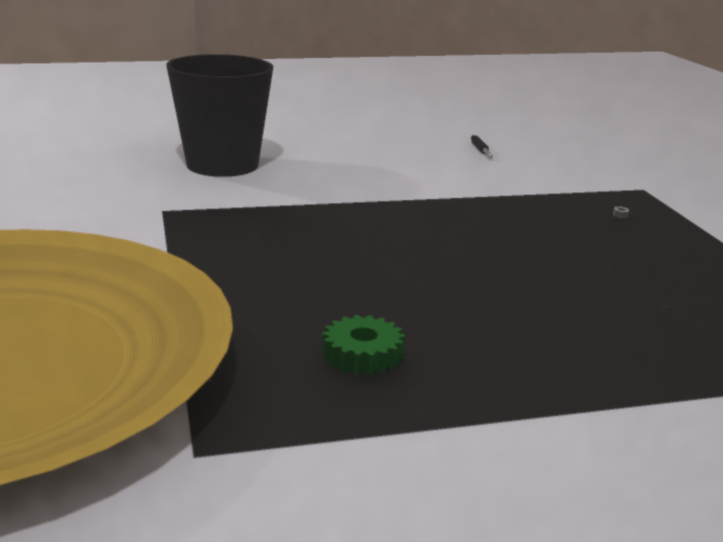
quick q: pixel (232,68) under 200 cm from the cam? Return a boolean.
True

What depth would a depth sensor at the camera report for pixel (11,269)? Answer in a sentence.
From where the picture was taken, pixel (11,269) is about 48.4 cm away.

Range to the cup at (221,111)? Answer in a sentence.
Measured from the camera, the cup at (221,111) is 63.5 cm away.

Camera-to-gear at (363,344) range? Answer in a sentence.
The gear at (363,344) is at a depth of 42.5 cm.

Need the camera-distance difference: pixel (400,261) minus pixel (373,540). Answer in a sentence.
Pixel (400,261) sits deeper in the scene than pixel (373,540), by 21.8 cm.

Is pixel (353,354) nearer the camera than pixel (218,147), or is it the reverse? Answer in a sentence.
The nearer to the camera, of pixel (353,354) and pixel (218,147), is pixel (353,354).

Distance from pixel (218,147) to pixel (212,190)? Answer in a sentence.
Pixel (212,190) and pixel (218,147) sit about 3.5 cm from each other.

